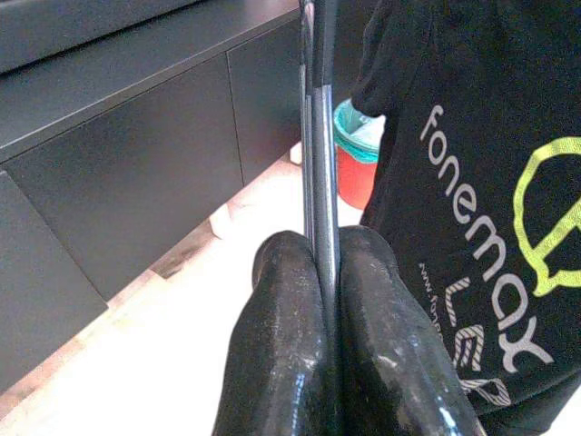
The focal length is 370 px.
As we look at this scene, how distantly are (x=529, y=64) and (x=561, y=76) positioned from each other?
0.021m

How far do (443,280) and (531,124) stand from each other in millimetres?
156

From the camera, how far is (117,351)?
0.837 meters

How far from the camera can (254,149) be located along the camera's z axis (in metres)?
0.814

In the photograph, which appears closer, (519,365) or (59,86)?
(519,365)

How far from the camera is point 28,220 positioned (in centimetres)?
47.5

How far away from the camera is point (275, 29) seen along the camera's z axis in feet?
2.263

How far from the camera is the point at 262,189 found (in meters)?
1.209

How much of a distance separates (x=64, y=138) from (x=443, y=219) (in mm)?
466

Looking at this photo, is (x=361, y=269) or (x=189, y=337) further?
(x=189, y=337)

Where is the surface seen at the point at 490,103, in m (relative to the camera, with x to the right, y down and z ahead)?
(0.138, -0.083, 0.256)

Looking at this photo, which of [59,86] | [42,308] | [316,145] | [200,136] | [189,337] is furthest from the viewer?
[189,337]

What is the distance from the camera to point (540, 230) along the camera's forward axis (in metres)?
0.236

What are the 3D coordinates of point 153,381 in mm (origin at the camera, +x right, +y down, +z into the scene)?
(-306, 347, 794)

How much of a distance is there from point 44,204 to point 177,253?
554 millimetres

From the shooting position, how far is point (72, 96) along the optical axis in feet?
1.611

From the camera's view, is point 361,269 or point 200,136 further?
point 200,136

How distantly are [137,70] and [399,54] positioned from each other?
394 mm

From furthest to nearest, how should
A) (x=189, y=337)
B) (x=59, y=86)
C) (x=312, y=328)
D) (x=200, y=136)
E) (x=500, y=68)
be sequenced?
(x=189, y=337) → (x=200, y=136) → (x=59, y=86) → (x=500, y=68) → (x=312, y=328)

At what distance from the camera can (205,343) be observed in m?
0.851

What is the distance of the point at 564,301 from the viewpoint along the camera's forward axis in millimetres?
225

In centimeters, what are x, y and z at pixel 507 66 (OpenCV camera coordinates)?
(13.8, -10.1, 23.6)

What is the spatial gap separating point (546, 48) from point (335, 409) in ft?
0.789
